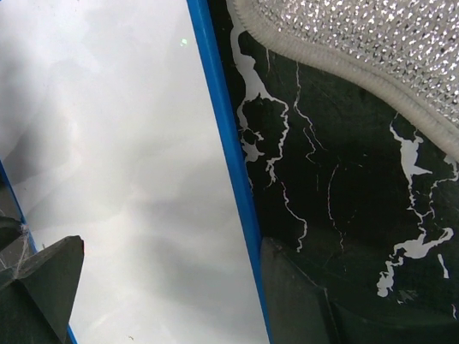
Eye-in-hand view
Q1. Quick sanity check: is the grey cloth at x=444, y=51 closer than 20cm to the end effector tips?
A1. Yep

